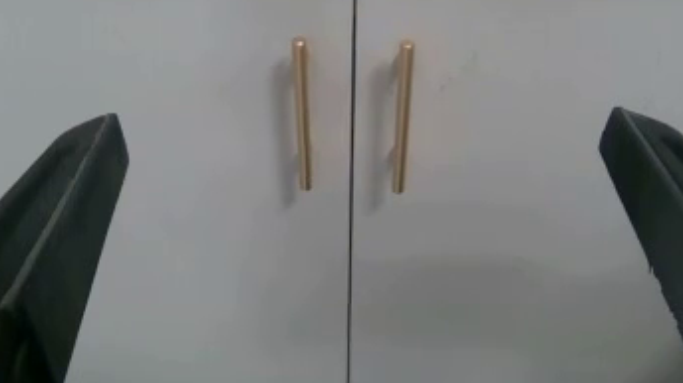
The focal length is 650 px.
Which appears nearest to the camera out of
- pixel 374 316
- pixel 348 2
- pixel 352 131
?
pixel 348 2

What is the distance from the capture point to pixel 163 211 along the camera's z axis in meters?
0.639

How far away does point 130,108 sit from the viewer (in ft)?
1.809

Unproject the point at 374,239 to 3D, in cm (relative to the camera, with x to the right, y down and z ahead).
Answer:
(3.2, 4.7, 66.0)

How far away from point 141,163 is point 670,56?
0.456 metres

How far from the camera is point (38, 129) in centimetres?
57.2

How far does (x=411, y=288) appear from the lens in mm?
714

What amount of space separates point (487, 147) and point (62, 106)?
37.3 centimetres

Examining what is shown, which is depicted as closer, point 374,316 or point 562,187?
point 562,187

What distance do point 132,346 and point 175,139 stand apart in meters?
0.345

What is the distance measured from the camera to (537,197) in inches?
24.21

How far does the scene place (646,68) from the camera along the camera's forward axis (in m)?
0.518

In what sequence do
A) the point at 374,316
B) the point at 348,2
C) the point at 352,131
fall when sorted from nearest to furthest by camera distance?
1. the point at 348,2
2. the point at 352,131
3. the point at 374,316

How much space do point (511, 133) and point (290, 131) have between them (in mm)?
191

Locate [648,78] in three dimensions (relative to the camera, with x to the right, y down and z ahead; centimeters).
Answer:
(24.5, -9.1, 52.3)

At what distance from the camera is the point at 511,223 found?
641mm

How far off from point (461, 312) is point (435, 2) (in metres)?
0.385

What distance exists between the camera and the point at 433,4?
482 millimetres

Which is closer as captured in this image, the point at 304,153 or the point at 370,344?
the point at 304,153

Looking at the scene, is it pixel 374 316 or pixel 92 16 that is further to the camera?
pixel 374 316

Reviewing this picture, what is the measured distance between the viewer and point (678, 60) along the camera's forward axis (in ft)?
1.678

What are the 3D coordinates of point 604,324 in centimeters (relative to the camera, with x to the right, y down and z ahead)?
(29.6, 14.9, 74.8)

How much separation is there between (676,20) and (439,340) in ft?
1.454
